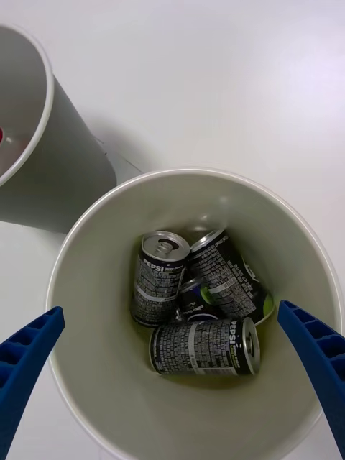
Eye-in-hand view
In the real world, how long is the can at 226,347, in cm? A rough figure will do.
close to 11 centimetres
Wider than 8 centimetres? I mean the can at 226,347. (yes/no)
no
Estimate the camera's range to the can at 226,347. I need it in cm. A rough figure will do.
Depth: 26 centimetres.
